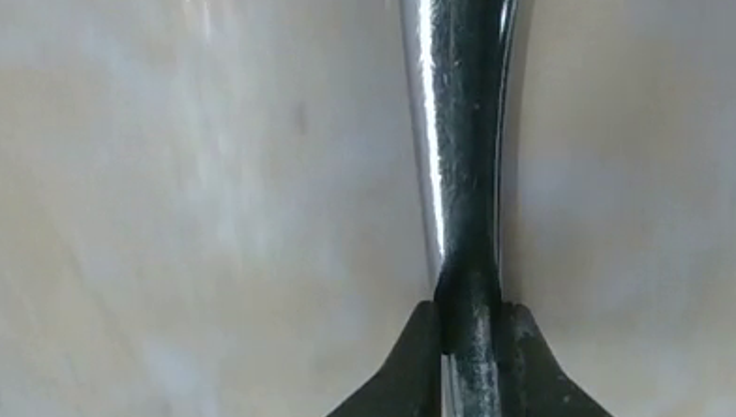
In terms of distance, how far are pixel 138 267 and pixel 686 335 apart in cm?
10.4

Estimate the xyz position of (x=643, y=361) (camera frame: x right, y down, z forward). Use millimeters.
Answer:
(52, 29, 147)

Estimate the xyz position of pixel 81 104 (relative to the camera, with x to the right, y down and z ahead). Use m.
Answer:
(-0.049, -0.018, 0.149)

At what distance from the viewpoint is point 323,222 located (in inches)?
5.85

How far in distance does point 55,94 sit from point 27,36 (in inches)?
0.41

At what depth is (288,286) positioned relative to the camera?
0.514 feet

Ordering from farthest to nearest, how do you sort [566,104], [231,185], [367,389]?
[231,185] → [566,104] → [367,389]

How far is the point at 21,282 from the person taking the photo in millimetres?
171

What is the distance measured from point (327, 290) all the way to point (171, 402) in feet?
0.156

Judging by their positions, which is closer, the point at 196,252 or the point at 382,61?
the point at 382,61

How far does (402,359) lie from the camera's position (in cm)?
11.6

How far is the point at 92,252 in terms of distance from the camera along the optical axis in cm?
16.3

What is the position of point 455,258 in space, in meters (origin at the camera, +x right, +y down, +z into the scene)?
(0.015, 0.009, 0.140)

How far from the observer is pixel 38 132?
0.153 meters

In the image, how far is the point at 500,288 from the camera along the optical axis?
14.3 centimetres

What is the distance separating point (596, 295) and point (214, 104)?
0.075m

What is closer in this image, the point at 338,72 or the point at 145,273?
the point at 338,72

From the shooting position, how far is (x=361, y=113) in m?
0.137

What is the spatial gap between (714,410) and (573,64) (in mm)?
74

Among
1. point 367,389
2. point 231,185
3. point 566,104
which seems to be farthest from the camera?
point 231,185

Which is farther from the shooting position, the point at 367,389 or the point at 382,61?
the point at 382,61

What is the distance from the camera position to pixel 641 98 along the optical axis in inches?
4.92

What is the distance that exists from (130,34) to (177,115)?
0.015 metres
